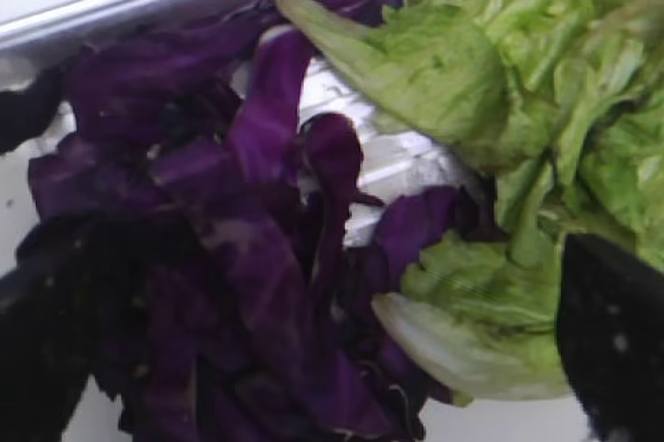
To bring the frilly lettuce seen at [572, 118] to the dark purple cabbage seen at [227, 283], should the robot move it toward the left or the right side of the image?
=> left
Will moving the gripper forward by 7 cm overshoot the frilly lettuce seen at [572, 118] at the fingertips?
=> yes
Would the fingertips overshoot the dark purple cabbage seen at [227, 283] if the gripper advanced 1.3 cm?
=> no
